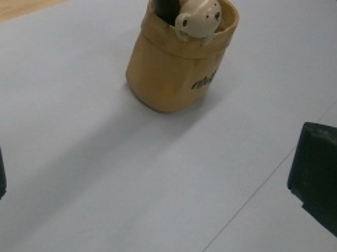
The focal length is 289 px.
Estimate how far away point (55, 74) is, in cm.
27.3
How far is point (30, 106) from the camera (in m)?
0.248
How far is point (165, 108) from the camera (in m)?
0.253
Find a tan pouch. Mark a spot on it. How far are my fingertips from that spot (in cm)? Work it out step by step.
Where the fingertips would meet: at (141, 146), depth ≈ 10.8 cm
Tan pouch: at (182, 63), depth ≈ 21.9 cm
Forward = object depth - fingertip depth = 21.9 - 10.8 = 11.1 cm
Right of the fingertips ≈ 3.6 cm
Down from the fingertips ≈ -6.9 cm
Distance = sqrt(forward^2 + right^2 + down^2) = sqrt(11.1^2 + 3.6^2 + (-6.9)^2) = 13.6 cm
